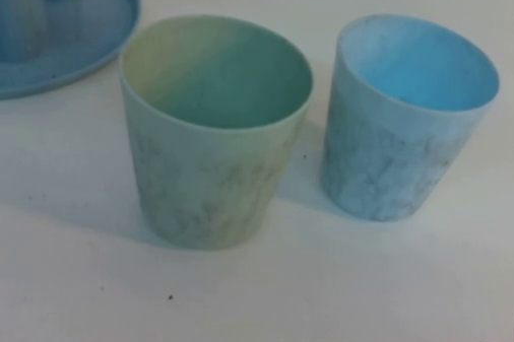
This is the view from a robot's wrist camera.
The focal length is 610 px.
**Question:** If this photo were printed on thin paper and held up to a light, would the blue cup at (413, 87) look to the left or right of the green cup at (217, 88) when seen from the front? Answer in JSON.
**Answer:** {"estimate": "right"}

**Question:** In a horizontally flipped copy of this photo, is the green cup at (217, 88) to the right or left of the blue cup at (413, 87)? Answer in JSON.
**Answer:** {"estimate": "right"}

